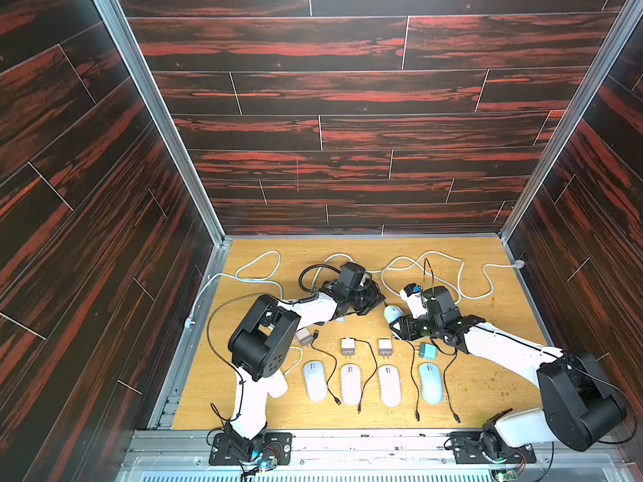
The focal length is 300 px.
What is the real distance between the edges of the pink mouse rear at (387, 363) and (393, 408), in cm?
11.7
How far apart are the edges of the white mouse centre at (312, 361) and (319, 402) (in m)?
0.111
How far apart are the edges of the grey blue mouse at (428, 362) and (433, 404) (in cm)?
11.1
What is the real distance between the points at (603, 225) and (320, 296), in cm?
75.2
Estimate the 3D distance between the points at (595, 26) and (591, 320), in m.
0.742
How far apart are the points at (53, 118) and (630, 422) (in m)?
1.405
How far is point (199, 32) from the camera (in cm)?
72.4
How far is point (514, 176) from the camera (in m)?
1.043
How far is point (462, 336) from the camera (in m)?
0.632
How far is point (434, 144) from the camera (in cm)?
93.7
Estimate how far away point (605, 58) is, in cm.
74.9
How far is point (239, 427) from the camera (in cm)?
63.2
